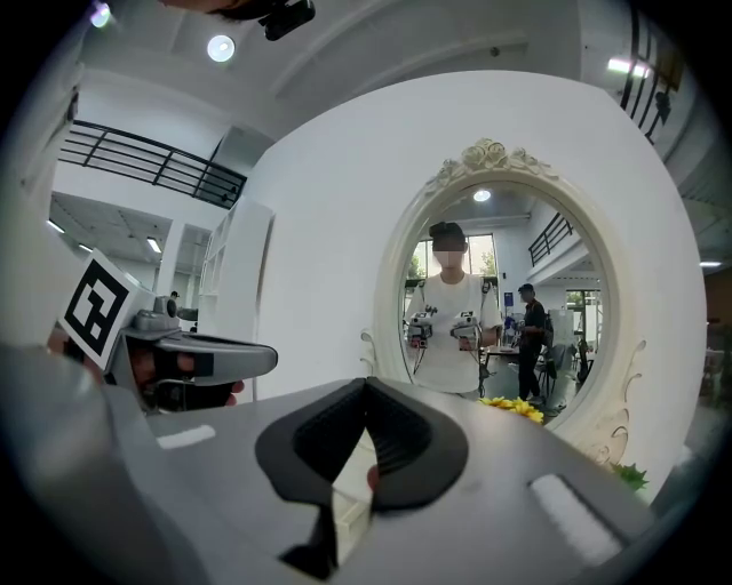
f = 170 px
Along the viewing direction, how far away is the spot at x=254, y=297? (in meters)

About 1.001 meters from the camera.

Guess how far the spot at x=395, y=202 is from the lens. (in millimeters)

Its depth is about 444 millimeters.

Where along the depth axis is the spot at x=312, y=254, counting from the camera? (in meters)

Around 0.677 meters.

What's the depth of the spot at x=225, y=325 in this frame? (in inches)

I'd say 33.0 inches.

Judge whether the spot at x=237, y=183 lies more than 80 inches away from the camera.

yes

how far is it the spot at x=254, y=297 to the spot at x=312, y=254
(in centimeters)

Close to 62.4 centimeters.

